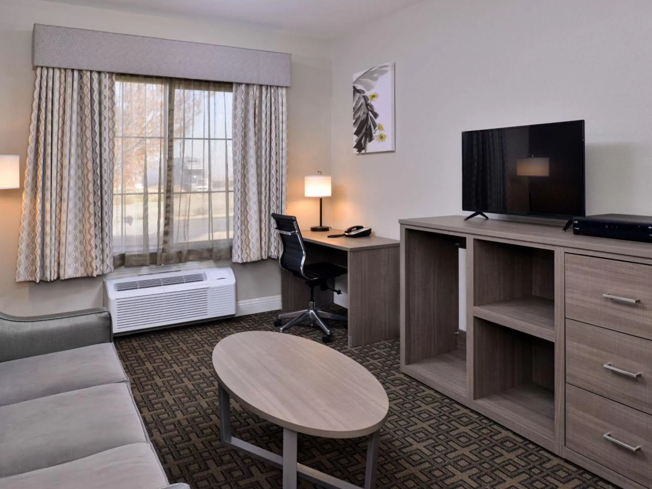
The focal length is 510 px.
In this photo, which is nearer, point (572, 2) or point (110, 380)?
point (110, 380)

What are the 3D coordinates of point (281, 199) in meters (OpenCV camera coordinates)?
(-0.40, -0.41, 4.67)

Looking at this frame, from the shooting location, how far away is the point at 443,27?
3.59 meters

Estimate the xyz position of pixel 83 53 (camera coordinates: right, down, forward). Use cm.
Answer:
(-176, -139, 377)

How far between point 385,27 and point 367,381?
3.15 meters

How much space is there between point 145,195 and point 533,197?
9.70 feet

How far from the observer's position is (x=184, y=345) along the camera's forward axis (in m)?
3.90

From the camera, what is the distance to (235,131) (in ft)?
14.4

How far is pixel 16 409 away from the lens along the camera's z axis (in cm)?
190

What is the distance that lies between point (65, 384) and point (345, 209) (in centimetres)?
316

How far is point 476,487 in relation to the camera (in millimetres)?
2064

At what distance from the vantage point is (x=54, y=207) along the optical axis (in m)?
3.80

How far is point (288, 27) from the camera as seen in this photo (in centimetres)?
450

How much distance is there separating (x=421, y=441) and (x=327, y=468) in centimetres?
51

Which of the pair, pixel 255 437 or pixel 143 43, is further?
pixel 143 43

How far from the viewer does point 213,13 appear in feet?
13.5

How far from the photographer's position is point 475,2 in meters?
3.31

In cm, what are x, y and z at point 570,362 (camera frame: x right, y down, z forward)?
(107, 51, 219)

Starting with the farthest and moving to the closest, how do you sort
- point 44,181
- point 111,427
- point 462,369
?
point 44,181, point 462,369, point 111,427

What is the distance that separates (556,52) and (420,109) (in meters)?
1.18

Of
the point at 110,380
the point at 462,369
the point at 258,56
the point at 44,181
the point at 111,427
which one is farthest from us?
the point at 258,56

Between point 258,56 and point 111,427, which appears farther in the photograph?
point 258,56

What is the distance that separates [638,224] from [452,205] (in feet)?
5.31
